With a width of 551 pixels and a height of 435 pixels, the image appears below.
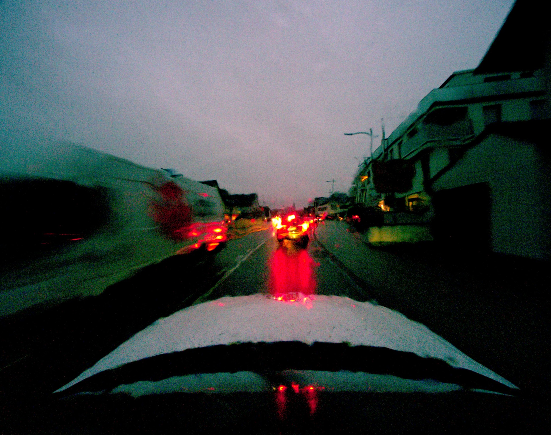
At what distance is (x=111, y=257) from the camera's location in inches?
108

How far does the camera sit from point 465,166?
738 centimetres

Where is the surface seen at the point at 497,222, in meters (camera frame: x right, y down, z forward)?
(6.69, 0.20, 6.33)

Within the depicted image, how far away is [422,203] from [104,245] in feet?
36.9

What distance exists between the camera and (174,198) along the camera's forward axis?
4.46 meters

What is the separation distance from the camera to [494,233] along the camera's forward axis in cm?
642

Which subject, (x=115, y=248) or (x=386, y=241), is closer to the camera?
(x=115, y=248)

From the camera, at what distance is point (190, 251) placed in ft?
15.7

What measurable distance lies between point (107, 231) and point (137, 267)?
833 millimetres

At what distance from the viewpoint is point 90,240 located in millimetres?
2305

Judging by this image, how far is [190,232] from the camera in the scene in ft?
16.2

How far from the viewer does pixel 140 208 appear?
3.39 m

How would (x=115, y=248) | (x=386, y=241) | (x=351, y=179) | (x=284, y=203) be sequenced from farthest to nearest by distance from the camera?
(x=284, y=203) → (x=351, y=179) → (x=386, y=241) → (x=115, y=248)

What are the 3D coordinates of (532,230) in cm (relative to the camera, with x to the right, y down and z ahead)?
(665, 38, 542)

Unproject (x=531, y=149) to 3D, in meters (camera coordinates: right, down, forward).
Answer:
(6.56, -1.73, 5.38)

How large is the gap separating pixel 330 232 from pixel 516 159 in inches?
493

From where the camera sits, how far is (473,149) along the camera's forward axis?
703 cm

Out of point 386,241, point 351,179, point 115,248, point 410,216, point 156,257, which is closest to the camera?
point 115,248

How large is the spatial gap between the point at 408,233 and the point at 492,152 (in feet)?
13.2

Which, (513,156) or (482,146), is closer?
(513,156)

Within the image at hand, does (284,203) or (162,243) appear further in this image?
(284,203)

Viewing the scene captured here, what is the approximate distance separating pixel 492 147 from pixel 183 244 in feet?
30.7

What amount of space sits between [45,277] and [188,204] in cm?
314
